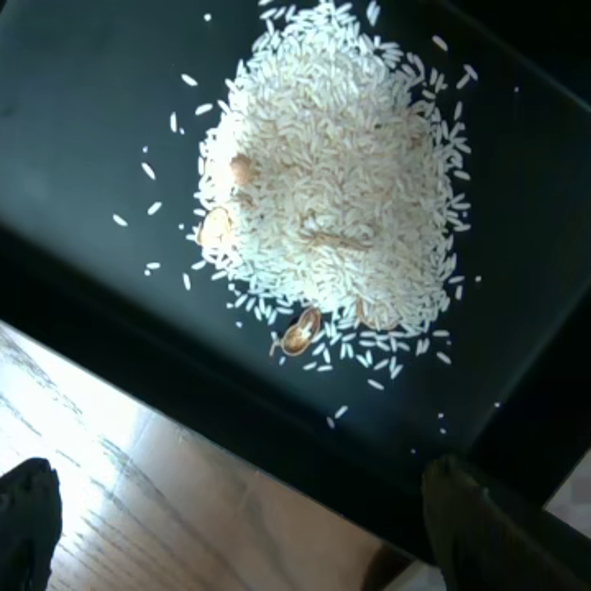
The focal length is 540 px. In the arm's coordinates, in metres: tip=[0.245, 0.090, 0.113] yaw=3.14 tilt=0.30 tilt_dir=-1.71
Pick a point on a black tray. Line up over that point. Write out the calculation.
Black tray: at (5, 114)
Going straight down, the gripper lands at: (224, 332)
Offset right in the image ≈ -0.082 m
Offset up in the image ≈ 0.084 m
Image right, in the arm's axes = (cos(yaw), sin(yaw)) = (cos(3.14), sin(3.14)) = (-1.000, 0.002)
Image up, in the arm's axes = (-sin(yaw), cos(yaw)) = (-0.002, -1.000)
Move = offset right · image right + offset up · image up = -0.082 · (-1.000, 0.002) + 0.084 · (-0.002, -1.000) = (0.082, -0.084) m
Goal = tip + move = (0.245, 0.090) + (0.082, -0.084) = (0.327, 0.006) m
Distance to move = √(0.082² + (-0.084)²) = 0.117 m
Lined up before the move (within 0.02 m)? 0.117 ≥ 0.02, so no
